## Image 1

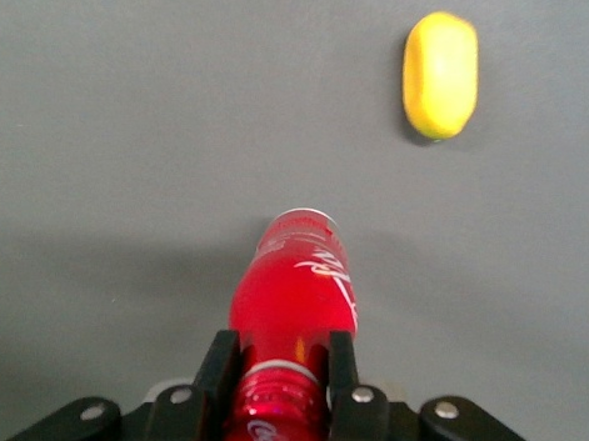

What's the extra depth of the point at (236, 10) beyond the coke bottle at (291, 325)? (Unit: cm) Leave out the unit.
18.9

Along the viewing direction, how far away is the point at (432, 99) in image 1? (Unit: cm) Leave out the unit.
31.2

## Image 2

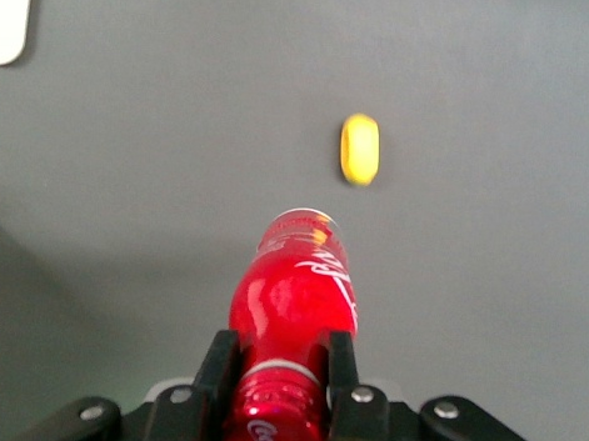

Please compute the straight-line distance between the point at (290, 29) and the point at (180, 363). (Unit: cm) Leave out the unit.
46.9

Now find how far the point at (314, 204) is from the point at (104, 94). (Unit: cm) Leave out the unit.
29.9

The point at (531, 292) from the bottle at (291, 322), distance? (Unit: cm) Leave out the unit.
61.0

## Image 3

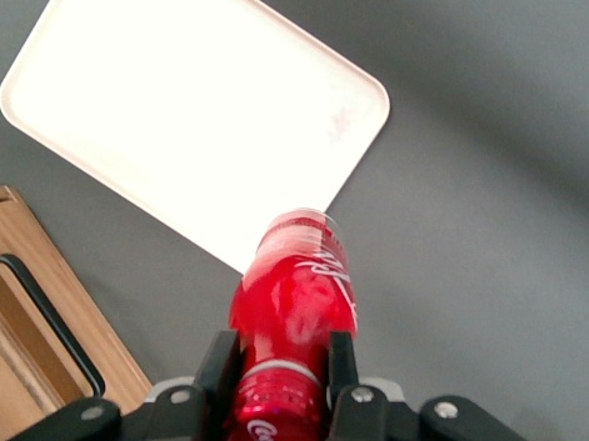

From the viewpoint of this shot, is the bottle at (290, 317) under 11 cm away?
No.

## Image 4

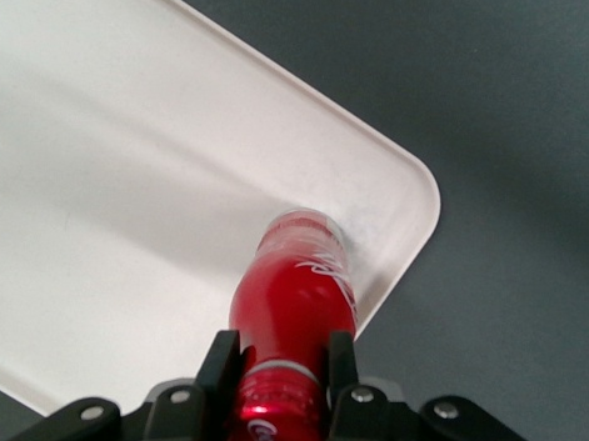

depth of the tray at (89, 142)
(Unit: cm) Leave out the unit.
29.3

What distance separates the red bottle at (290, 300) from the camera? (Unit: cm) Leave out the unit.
16.8

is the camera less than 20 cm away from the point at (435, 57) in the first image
No.

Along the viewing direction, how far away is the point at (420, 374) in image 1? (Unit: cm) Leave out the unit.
40.2

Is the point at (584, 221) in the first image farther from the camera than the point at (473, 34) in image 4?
Yes.

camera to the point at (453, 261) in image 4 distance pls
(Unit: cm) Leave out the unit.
30.3

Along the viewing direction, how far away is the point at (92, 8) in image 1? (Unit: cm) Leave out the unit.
35.0

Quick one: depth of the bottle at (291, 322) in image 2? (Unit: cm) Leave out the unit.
15.8

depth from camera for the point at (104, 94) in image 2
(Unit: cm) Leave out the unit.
59.8

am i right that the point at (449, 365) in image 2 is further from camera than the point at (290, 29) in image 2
Yes.

